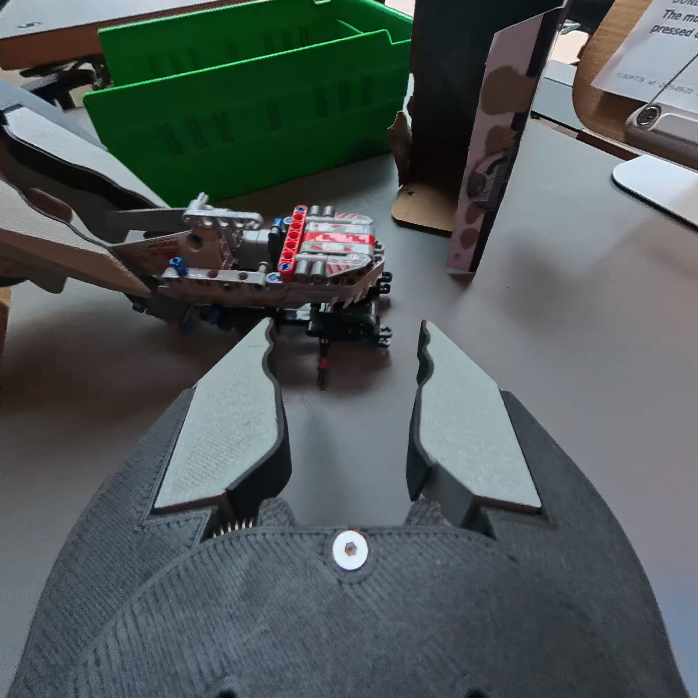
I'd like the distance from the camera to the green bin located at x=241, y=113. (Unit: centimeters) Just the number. 25.2
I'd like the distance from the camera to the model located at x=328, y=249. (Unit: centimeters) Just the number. 16.0
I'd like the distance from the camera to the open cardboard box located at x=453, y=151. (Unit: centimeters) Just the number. 28.6
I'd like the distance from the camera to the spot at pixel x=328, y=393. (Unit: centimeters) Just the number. 18.6
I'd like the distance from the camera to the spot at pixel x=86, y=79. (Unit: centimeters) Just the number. 51.7
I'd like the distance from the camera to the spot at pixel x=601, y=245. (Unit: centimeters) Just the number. 23.9
